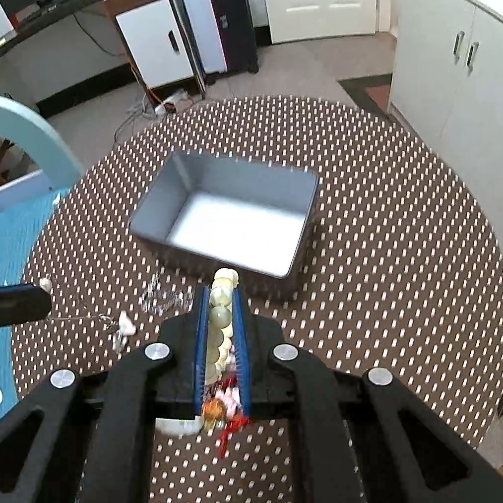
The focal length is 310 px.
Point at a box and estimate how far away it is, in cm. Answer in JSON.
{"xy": [209, 213], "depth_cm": 35.0}
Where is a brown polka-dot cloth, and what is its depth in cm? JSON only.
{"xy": [405, 286], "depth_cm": 25.3}
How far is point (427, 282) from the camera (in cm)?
24.8
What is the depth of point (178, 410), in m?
0.07
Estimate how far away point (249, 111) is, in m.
0.44
